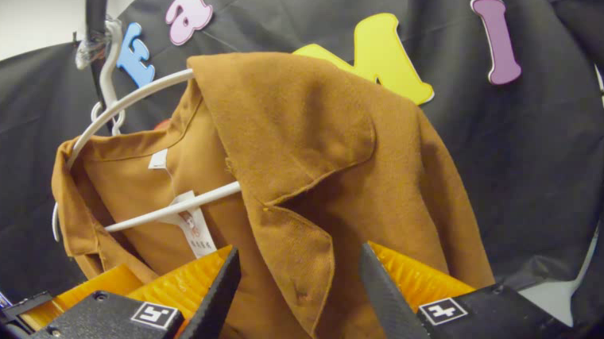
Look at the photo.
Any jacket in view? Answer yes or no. yes
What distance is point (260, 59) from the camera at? roughly 12.9 centimetres
